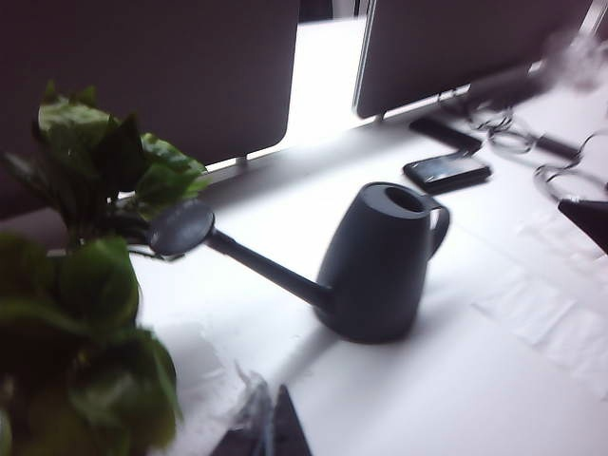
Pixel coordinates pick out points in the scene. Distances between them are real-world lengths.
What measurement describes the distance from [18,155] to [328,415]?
484 mm

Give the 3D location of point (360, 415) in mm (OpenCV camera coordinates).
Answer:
(51, 197, 458)

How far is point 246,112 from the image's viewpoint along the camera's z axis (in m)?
0.74

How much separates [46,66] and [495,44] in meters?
1.10

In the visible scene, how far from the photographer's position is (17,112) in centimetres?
51.1

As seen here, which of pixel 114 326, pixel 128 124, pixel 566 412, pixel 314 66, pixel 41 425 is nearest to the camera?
pixel 41 425

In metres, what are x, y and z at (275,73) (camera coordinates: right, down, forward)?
(-0.064, -0.267, 0.743)

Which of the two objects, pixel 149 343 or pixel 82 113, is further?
pixel 82 113

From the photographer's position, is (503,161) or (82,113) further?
(503,161)

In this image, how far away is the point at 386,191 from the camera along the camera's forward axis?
0.49 metres

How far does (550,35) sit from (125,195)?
4.837ft

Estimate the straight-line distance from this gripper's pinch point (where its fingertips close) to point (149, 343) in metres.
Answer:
0.17

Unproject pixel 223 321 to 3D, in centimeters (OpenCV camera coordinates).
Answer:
(-10.9, 11.4, 53.2)

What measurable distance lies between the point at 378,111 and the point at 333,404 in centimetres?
72.5

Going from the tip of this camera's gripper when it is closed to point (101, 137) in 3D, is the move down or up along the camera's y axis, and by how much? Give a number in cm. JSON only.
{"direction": "up", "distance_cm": 11.4}

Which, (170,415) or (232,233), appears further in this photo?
(232,233)

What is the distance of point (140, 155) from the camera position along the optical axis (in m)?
0.37

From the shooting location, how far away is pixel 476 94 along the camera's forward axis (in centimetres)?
128.9

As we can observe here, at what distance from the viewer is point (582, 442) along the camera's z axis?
18.21 inches

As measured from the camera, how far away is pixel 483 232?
74.5 centimetres

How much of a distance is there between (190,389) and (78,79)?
0.40 meters

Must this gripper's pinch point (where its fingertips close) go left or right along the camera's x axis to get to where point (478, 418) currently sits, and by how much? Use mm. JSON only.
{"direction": "right", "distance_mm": 190}

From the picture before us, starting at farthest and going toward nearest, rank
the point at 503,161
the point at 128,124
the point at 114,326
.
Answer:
the point at 503,161
the point at 128,124
the point at 114,326

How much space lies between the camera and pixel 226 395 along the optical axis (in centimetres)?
45.8

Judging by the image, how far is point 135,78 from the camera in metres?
0.58

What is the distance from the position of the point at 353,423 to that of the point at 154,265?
0.33m

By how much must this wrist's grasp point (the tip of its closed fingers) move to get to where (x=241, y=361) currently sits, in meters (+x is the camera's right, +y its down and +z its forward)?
(-0.071, 0.113, 0.396)
